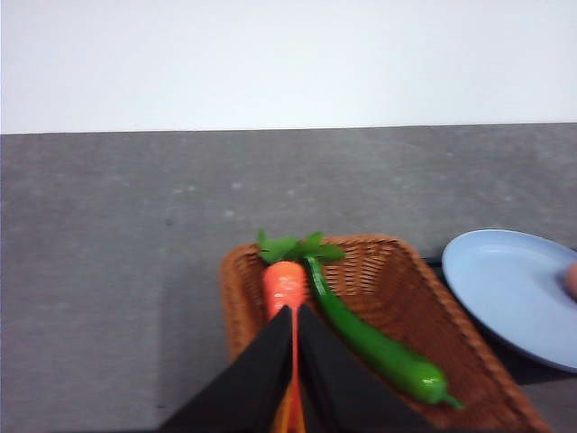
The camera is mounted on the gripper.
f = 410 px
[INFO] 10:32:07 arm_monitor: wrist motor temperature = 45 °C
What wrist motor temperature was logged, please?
It was 45 °C.
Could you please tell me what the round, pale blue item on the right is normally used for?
It looks like a plate, which is normally used for serving or holding food.
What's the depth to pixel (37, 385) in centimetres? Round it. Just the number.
34
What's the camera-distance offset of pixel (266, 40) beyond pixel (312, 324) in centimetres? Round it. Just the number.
59
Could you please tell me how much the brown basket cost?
I'm sorry, but I can't tell its price from a photo.
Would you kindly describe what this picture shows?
A brown basket holding an orange-red carrot with green leaves and a long green vegetable sits on a grey surface, with a pale blue plate to its right and a dark, blurry gripper in the foreground.
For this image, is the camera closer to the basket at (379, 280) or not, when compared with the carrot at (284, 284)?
No
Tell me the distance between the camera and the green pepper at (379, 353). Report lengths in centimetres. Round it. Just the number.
34
